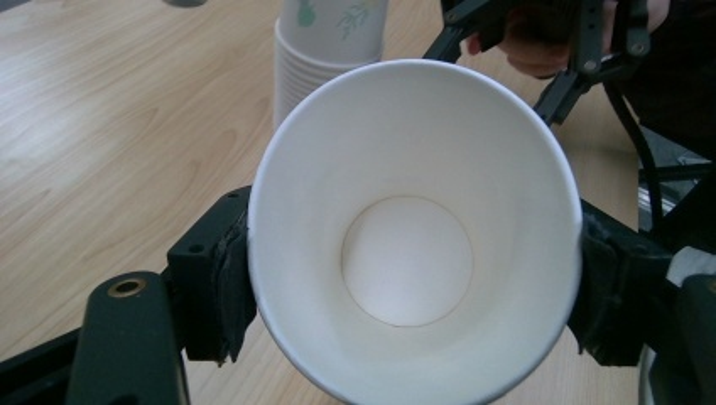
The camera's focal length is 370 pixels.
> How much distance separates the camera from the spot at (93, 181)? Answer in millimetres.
255 millimetres.
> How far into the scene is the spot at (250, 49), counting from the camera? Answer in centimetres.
36.8 centimetres.
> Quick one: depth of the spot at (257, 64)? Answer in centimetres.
35.7 centimetres.
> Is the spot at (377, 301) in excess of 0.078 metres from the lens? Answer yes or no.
Yes.
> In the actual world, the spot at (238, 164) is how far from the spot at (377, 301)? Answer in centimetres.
20.1 centimetres.
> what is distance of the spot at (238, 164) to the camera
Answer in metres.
0.287 metres.
